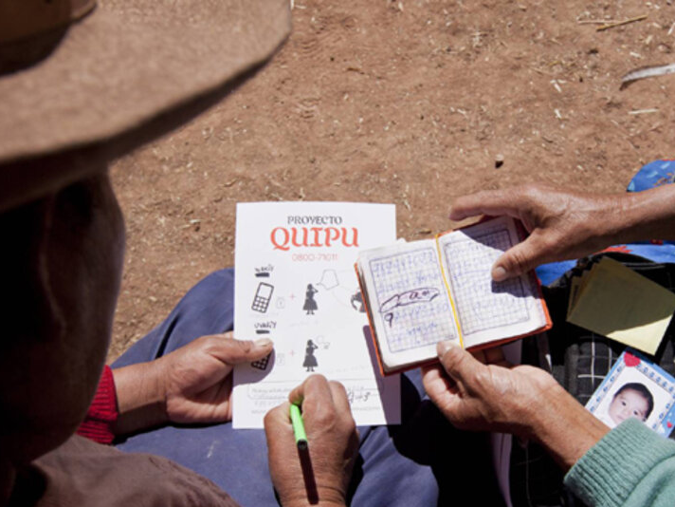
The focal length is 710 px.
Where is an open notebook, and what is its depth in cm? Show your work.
Pixel: (447, 293)
Opposite edges: (368, 309), (535, 278)
Apparent span = √((535 - 368)² + (309 - 278)²) = 170 px
Physical span ≈ 14.9 cm
Depth = focal length × physical span / apparent span = 710 × 14.9 / 170 = 62.2 cm
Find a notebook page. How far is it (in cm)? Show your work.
Pixel: (407, 301)
Opposite edges: (397, 244), (417, 361)
Apparent span = √((417 - 397)² + (361 - 244)²) = 119 px
Physical span ≈ 10.4 cm
Depth = focal length × physical span / apparent span = 710 × 10.4 / 119 = 62.1 cm
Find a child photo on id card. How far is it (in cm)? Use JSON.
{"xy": [639, 395], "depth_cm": 59.7}
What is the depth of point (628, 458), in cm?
52.1
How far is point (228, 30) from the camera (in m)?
0.312
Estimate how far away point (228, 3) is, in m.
0.324
